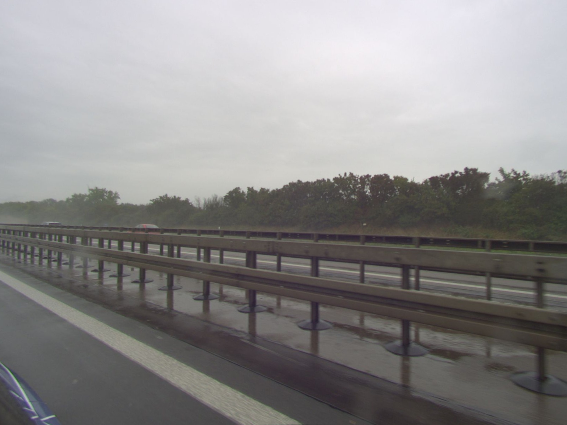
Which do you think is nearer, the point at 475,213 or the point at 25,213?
the point at 25,213

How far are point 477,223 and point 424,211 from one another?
13.3ft

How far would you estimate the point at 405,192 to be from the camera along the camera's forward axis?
31952 millimetres

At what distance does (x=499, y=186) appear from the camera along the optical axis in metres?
27.3

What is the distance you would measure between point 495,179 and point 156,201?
51602 millimetres

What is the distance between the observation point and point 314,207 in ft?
125

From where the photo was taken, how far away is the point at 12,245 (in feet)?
61.7

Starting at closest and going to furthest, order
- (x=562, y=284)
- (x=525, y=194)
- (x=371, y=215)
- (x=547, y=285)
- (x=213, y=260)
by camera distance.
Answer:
1. (x=562, y=284)
2. (x=547, y=285)
3. (x=213, y=260)
4. (x=525, y=194)
5. (x=371, y=215)

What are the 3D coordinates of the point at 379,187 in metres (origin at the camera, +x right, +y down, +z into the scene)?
(9.08, -2.27, 33.03)

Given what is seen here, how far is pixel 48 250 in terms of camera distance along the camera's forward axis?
41.6 ft

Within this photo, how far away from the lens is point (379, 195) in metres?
33.0

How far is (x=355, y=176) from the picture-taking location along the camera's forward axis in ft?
113

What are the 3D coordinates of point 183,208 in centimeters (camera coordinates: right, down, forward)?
(-1664, -72, 5996)

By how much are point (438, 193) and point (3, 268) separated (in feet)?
89.1

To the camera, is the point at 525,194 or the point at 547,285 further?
the point at 525,194

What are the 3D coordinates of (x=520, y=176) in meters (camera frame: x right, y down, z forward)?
(18.05, -2.70, 26.15)

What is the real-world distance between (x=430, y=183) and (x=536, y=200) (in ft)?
25.6

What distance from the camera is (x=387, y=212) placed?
99.4 ft

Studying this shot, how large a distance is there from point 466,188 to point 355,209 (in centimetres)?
1010

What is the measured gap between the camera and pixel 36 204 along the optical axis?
336 cm

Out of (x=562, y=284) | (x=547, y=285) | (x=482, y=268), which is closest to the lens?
(x=562, y=284)

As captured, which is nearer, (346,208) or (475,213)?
(475,213)

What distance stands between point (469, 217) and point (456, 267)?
86.2 feet
